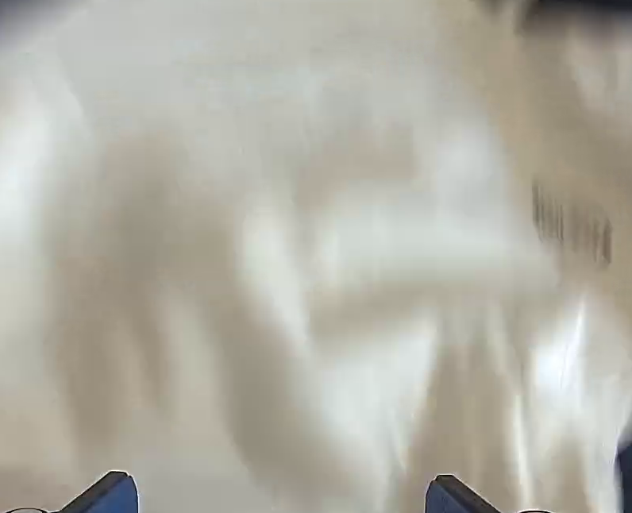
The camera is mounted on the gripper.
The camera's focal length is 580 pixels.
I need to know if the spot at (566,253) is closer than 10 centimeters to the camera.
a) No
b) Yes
a
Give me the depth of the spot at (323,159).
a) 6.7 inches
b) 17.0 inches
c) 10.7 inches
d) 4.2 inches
c
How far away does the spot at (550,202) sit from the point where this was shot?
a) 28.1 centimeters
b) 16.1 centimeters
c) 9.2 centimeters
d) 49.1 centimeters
a
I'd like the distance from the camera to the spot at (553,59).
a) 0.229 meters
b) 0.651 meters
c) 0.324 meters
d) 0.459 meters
c
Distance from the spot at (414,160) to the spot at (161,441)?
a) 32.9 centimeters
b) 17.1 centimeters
b
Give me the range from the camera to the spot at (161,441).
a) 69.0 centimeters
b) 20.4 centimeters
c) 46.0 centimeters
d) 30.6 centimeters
b
